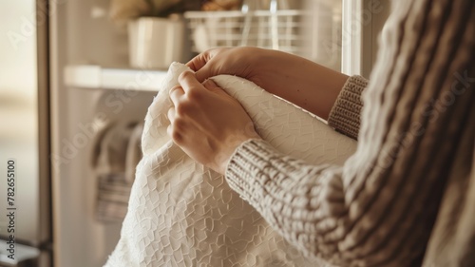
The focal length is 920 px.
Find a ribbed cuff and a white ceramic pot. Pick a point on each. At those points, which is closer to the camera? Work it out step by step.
Ribbed cuff: pixel (349, 107), depth ≈ 129.4 cm
White ceramic pot: pixel (156, 42), depth ≈ 235.1 cm
Depths: 129.4 < 235.1
Closer to the camera: ribbed cuff
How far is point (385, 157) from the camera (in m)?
0.927
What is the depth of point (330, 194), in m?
0.950
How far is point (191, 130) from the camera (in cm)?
118.9
